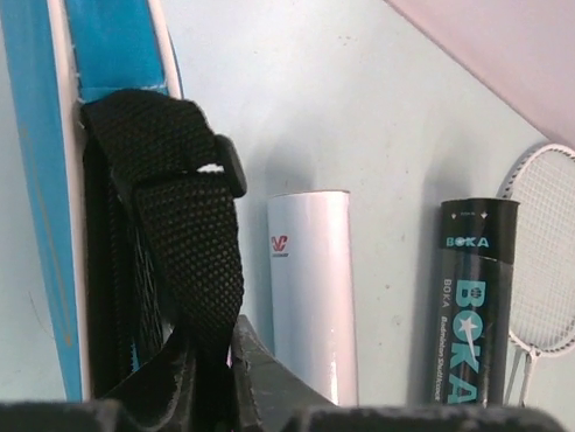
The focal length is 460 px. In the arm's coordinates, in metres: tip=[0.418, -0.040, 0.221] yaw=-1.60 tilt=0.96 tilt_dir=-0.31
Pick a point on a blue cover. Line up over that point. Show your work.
Blue cover: pixel (117, 51)
Where the gripper would land: (118, 302)
Error right in the picture ≈ -0.034 m
Error up in the picture ≈ 0.079 m
Picture right, in the arm's axes = (cos(yaw), sin(yaw)) = (cos(-1.60), sin(-1.60)) = (-0.029, -1.000)
Picture up, in the arm's axes = (-sin(yaw), cos(yaw)) = (1.000, -0.029)
Move = error right × picture right + error up × picture up = -0.034 × (-0.029, -1.000) + 0.079 × (1.000, -0.029) = (0.080, 0.032) m
Goal = tip + move = (0.418, -0.040) + (0.080, 0.032) = (0.498, -0.008) m
Length of the move = √(0.080² + 0.032²) = 0.086 m
Lined up before the move (within 0.02 m)? 0.086 ≥ 0.02, so no
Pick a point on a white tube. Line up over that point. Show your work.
White tube: pixel (308, 222)
Where the gripper would land: (118, 302)
Error right in the picture ≈ 0.130 m
Error up in the picture ≈ 0.059 m
Picture right, in the arm's axes = (cos(yaw), sin(yaw)) = (cos(-1.60), sin(-1.60)) = (-0.029, -1.000)
Picture up, in the arm's axes = (-sin(yaw), cos(yaw)) = (1.000, -0.029)
Move = error right × picture right + error up × picture up = 0.130 × (-0.029, -1.000) + 0.059 × (1.000, -0.029) = (0.055, -0.132) m
Goal = tip + move = (0.418, -0.040) + (0.055, -0.132) = (0.473, -0.172) m
Length of the move = √(0.055² + (-0.132)²) = 0.143 m
Lined up before the move (within 0.02 m)? 0.143 ≥ 0.02, so no
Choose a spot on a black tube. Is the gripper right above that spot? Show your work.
Black tube: pixel (477, 227)
Where the gripper would land: (118, 302)
Error right in the picture ≈ 0.311 m
Error up in the picture ≈ 0.063 m
Picture right, in the arm's axes = (cos(yaw), sin(yaw)) = (cos(-1.60), sin(-1.60)) = (-0.029, -1.000)
Picture up, in the arm's axes = (-sin(yaw), cos(yaw)) = (1.000, -0.029)
Move = error right × picture right + error up × picture up = 0.311 × (-0.029, -1.000) + 0.063 × (1.000, -0.029) = (0.054, -0.313) m
Goal = tip + move = (0.418, -0.040) + (0.054, -0.313) = (0.472, -0.353) m
Length of the move = √(0.054² + (-0.313)²) = 0.318 m
Lined up (within 0.02 m)? 0.318 ≥ 0.02, so no
